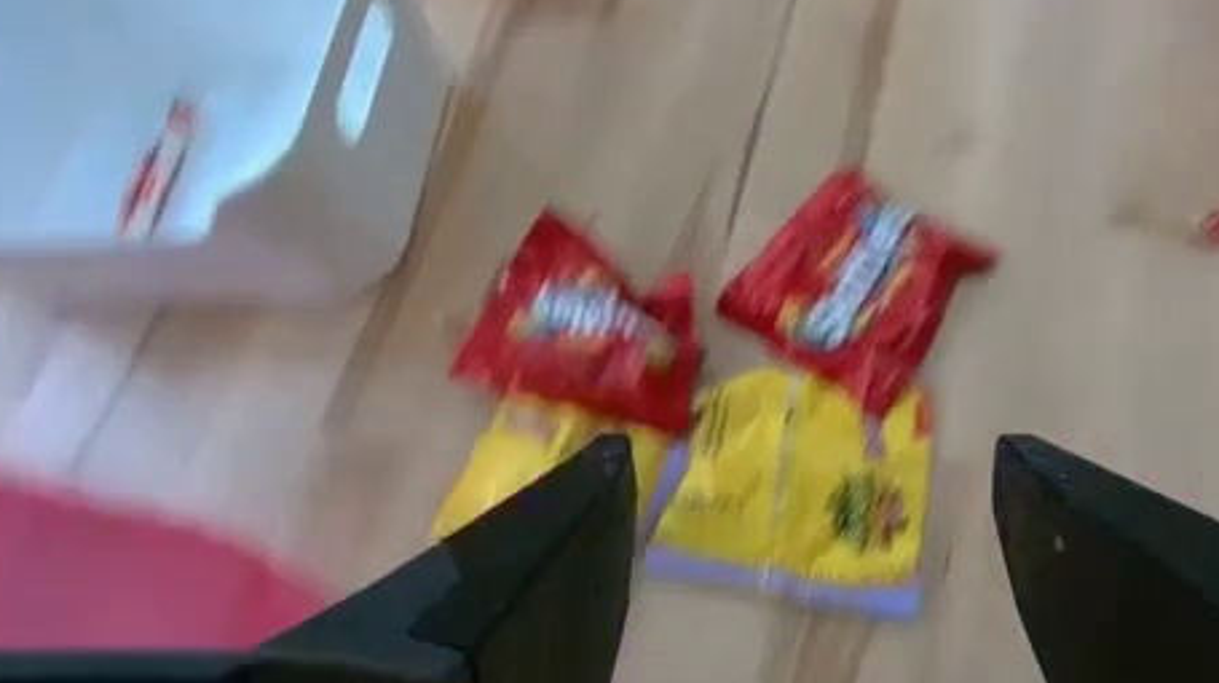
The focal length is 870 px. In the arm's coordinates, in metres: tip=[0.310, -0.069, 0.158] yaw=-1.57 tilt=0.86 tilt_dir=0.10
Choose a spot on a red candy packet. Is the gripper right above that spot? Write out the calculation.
Red candy packet: pixel (842, 295)
Where the gripper would land: (837, 654)
Gap right in the image ≈ 0.008 m
Gap up in the image ≈ 0.113 m
Image right, in the arm's axes = (cos(yaw), sin(yaw)) = (cos(-1.57), sin(-1.57)) = (0.001, -1.000)
Image up, in the arm's axes = (-sin(yaw), cos(yaw)) = (1.000, 0.001)
Move = gap right · image right + gap up · image up = 0.008 · (0.001, -1.000) + 0.113 · (1.000, 0.001) = (0.113, -0.008) m
Target = tip + move = (0.310, -0.069) + (0.113, -0.008) = (0.423, -0.077) m
Length of the move = √(0.113² + (-0.008)²) = 0.113 m
Lined up (within 0.02 m)? 0.113 ≥ 0.02, so no
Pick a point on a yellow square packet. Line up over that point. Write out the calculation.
Yellow square packet: pixel (794, 512)
Where the gripper would land: (837, 654)
Gap right in the image ≈ -0.011 m
Gap up in the image ≈ 0.040 m
Image right, in the arm's axes = (cos(yaw), sin(yaw)) = (cos(-1.57), sin(-1.57)) = (0.001, -1.000)
Image up, in the arm's axes = (-sin(yaw), cos(yaw)) = (1.000, 0.001)
Move = gap right · image right + gap up · image up = -0.011 · (0.001, -1.000) + 0.040 · (1.000, 0.001) = (0.040, 0.011) m
Target = tip + move = (0.310, -0.069) + (0.040, 0.011) = (0.350, -0.058) m
Length of the move = √(0.040² + 0.011²) = 0.041 m
Already lined up (within 0.02 m)? 0.041 ≥ 0.02, so no
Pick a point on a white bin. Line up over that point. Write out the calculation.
White bin: pixel (79, 17)
Where the gripper would land: (837, 654)
Gap right in the image ≈ -0.312 m
Gap up in the image ≈ 0.256 m
Image right, in the arm's axes = (cos(yaw), sin(yaw)) = (cos(-1.57), sin(-1.57)) = (0.001, -1.000)
Image up, in the arm's axes = (-sin(yaw), cos(yaw)) = (1.000, 0.001)
Move = gap right · image right + gap up · image up = -0.312 · (0.001, -1.000) + 0.256 · (1.000, 0.001) = (0.256, 0.312) m
Target = tip + move = (0.310, -0.069) + (0.256, 0.312) = (0.566, 0.243) m
Length of the move = √(0.256² + 0.312²) = 0.404 m
Already lined up (within 0.02 m)? 0.404 ≥ 0.02, so no
